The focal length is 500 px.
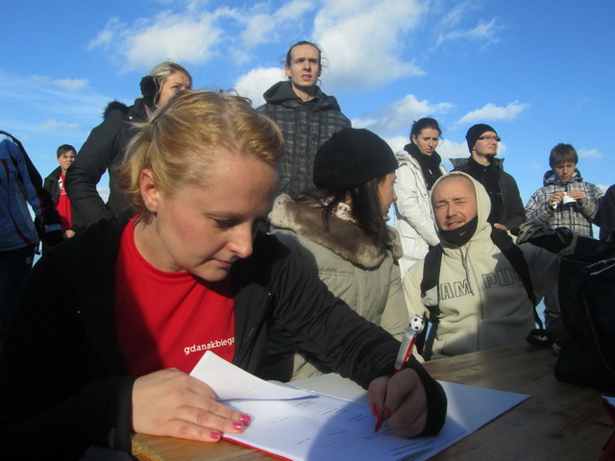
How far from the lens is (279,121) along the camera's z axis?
11.5 ft

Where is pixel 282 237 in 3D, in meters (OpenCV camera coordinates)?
(-0.10, 0.03, 2.09)

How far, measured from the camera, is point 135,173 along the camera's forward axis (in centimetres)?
132

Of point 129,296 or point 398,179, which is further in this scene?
point 398,179

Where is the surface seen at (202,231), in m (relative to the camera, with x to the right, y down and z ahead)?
(-0.25, 0.00, 1.17)

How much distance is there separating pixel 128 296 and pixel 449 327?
6.16ft

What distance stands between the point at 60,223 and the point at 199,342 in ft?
9.91

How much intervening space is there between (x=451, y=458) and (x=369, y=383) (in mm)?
345

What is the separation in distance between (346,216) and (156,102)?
1463 millimetres

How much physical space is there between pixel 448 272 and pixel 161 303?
6.15ft

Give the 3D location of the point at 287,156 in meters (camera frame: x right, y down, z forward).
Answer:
(-0.14, -0.51, 3.43)

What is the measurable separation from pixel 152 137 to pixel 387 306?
1397 mm

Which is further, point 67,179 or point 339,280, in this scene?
point 67,179

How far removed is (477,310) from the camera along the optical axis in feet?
8.64

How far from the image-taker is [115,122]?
2812 mm

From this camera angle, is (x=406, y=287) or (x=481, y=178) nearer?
(x=406, y=287)

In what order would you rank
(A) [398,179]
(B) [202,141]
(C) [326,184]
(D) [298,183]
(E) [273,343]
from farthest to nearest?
(A) [398,179]
(D) [298,183]
(C) [326,184]
(E) [273,343]
(B) [202,141]

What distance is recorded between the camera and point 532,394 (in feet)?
3.91

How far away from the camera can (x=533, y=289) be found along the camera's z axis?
2.62 metres

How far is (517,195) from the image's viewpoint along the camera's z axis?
15.8 ft

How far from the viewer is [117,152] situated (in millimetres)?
2793

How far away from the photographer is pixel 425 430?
3.10 feet

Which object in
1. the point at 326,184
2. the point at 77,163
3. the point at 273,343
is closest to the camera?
the point at 273,343
